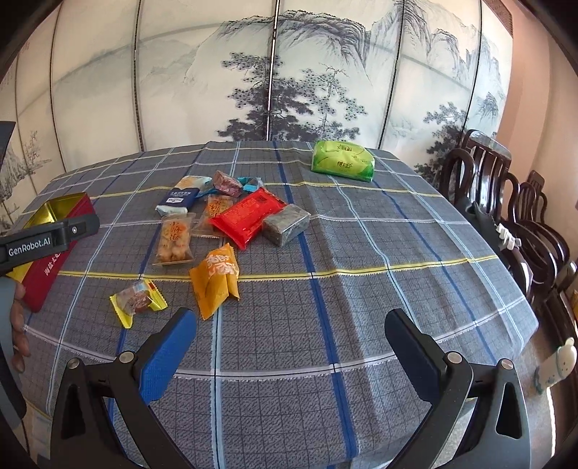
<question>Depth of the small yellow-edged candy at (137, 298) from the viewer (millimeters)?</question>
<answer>It's about 182 millimeters away.</answer>
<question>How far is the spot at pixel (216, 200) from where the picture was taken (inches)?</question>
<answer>It's about 12.5 inches away.</answer>
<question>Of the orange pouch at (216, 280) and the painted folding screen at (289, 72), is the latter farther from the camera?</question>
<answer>yes</answer>
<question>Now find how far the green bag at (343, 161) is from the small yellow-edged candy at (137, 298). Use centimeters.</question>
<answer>I'd say 43.7 centimeters.</answer>
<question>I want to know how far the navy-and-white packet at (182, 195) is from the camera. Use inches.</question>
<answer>Approximately 13.2 inches.</answer>
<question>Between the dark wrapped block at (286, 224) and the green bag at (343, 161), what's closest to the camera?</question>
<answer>I'd say the dark wrapped block.</answer>
